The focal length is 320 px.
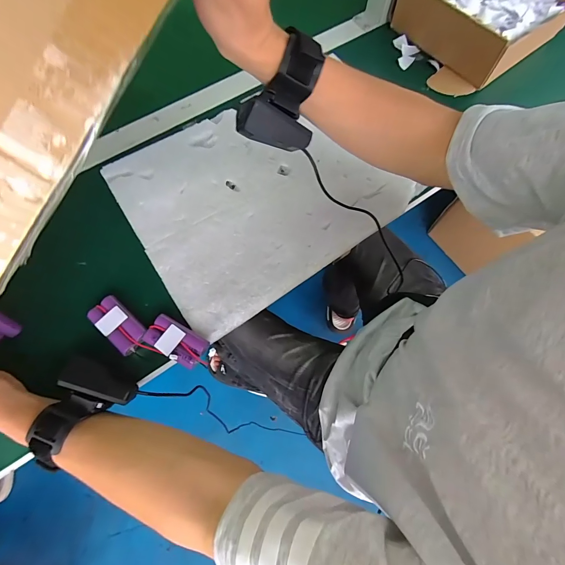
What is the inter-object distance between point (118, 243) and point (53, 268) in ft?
0.273

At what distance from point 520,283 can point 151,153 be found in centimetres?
44.5

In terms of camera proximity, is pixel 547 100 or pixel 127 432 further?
pixel 547 100

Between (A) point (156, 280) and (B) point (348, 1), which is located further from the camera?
(B) point (348, 1)

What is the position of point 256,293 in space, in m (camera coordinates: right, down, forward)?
(-0.031, 0.014, 0.379)

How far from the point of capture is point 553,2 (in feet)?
1.644

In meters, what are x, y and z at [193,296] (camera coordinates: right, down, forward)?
(-0.106, 0.017, 0.376)

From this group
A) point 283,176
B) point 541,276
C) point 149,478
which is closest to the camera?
point 541,276

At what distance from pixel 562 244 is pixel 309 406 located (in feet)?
1.339

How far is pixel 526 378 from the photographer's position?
7.25 inches

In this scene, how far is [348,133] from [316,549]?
333 mm

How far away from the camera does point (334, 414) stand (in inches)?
18.85

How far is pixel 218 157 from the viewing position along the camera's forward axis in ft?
1.444

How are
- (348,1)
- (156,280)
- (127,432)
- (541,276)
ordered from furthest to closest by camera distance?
(348,1) → (156,280) → (127,432) → (541,276)

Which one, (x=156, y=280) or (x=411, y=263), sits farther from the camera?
(x=411, y=263)

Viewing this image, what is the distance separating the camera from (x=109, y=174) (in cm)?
42.6

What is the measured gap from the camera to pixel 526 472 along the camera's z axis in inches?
6.04

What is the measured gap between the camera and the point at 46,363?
0.349 m

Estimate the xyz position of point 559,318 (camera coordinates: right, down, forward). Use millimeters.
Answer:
(170, 22, 194)

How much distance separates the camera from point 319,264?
39.3 cm

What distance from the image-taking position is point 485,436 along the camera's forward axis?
0.586ft

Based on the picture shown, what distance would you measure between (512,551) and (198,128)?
0.514 meters

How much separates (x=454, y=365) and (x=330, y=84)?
0.255 meters
